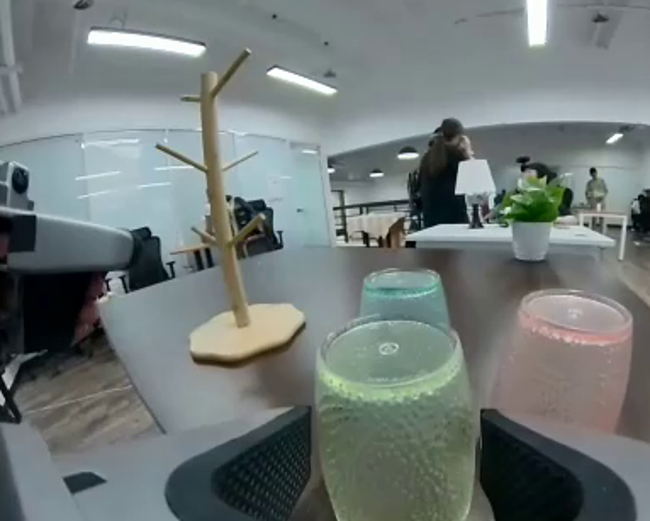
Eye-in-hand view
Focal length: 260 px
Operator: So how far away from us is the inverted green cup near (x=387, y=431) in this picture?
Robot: 0.068 m or so.
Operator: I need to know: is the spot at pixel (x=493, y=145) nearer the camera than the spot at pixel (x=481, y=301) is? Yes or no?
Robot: No.
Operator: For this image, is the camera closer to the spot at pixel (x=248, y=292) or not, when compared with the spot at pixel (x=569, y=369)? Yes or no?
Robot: No.
